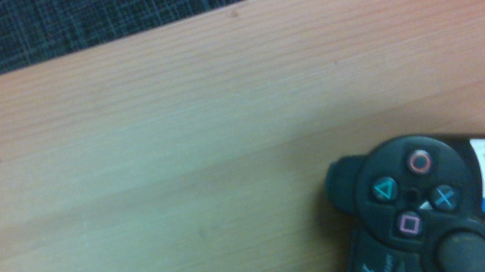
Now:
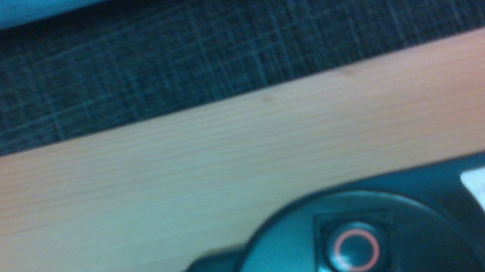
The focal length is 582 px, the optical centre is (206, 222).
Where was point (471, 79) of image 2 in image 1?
out of view
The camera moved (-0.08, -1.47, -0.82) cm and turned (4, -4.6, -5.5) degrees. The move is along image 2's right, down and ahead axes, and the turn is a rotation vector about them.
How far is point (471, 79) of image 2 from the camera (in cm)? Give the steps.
In image 1: out of view, so can't triangulate
Depth ≈ 27.1 cm
